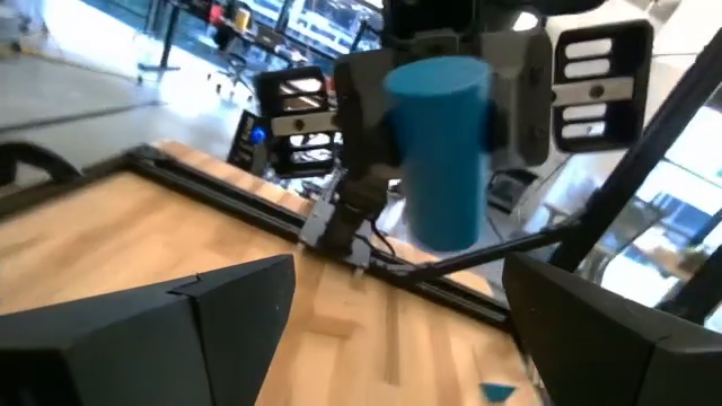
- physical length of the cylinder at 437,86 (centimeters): 6
